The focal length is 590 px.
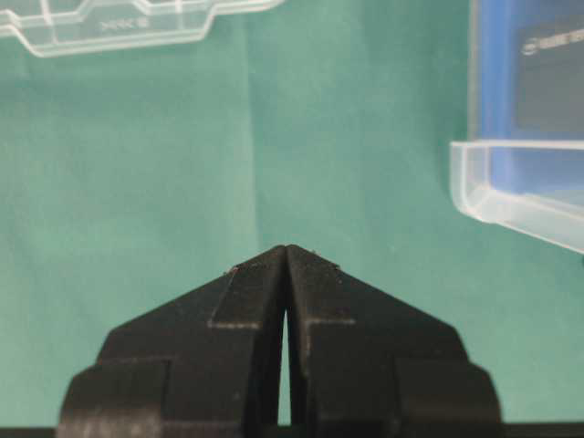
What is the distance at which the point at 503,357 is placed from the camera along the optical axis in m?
0.387

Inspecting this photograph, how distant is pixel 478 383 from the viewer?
74mm

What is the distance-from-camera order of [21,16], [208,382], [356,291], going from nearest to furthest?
[208,382], [356,291], [21,16]

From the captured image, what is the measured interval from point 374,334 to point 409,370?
0.033 feet

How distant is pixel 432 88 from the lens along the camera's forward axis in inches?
13.36

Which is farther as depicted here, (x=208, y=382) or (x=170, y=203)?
(x=170, y=203)

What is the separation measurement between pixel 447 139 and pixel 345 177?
0.215 feet

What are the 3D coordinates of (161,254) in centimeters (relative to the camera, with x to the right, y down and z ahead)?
(-7.0, 1.5, 32.3)

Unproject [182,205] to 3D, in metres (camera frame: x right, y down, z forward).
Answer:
(-0.058, -0.012, 0.321)

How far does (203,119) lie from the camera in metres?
0.315

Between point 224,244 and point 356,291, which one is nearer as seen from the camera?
point 356,291

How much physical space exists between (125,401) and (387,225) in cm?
29.0

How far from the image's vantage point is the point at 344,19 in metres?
0.322

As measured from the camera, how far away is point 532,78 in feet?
0.925

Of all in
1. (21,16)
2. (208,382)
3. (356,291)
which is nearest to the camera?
(208,382)

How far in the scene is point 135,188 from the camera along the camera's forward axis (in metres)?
0.314

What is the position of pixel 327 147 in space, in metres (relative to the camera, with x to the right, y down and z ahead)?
(0.021, -0.045, 0.333)

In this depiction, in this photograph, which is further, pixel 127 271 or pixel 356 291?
pixel 127 271

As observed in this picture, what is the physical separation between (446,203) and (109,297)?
0.202 meters

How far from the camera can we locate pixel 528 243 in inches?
14.74

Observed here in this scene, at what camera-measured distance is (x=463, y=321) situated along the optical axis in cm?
37.4

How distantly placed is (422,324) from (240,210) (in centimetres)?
24.5
